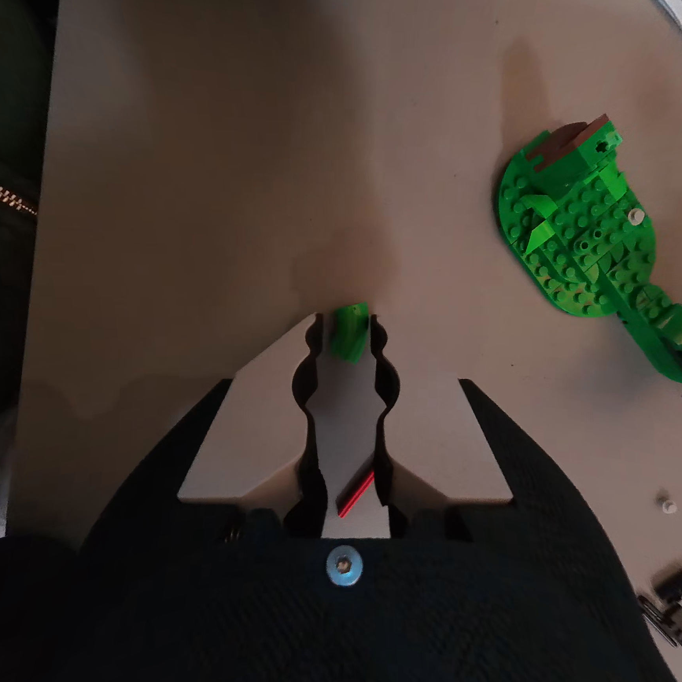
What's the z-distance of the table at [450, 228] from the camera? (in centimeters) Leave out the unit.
15.7
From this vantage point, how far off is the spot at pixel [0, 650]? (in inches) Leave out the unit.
4.7
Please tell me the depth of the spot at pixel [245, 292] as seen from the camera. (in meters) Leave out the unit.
0.154
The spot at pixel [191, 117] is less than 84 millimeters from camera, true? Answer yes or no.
no
